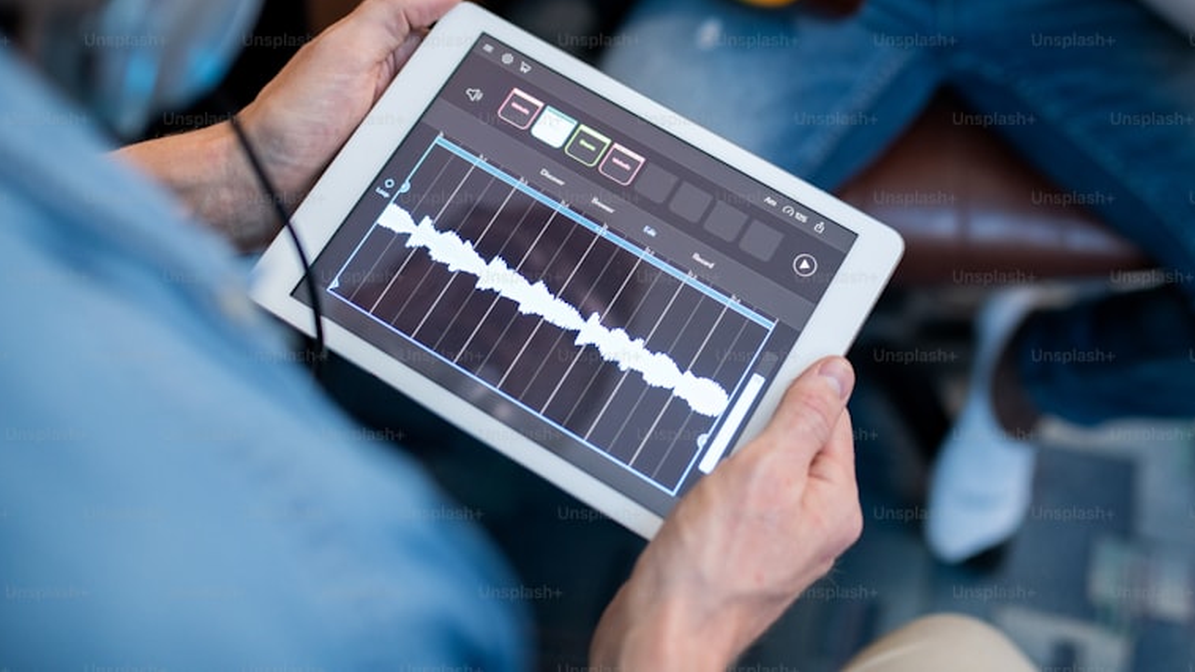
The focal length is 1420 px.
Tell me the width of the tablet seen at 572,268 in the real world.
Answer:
15.2 centimeters.
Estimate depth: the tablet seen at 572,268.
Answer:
56.5 centimeters.
